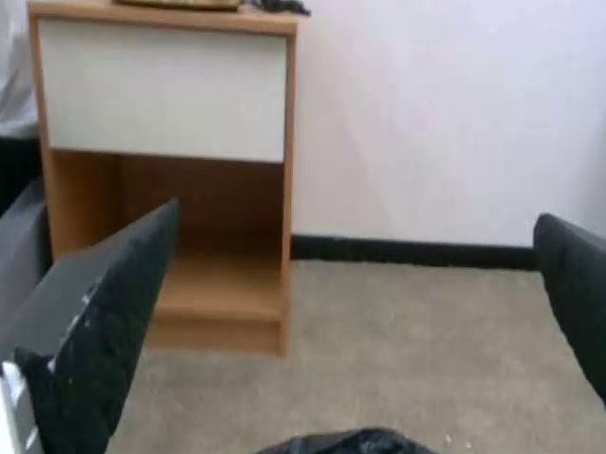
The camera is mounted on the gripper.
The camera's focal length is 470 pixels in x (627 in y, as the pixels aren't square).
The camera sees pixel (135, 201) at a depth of 107.0 centimeters.
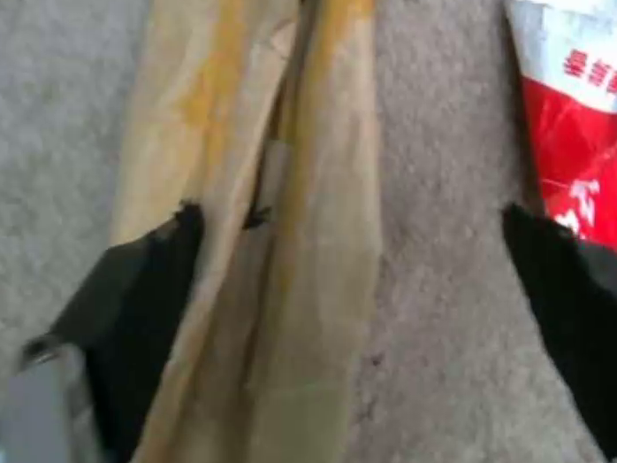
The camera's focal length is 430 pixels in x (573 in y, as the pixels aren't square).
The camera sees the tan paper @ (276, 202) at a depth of 13.0 centimeters.
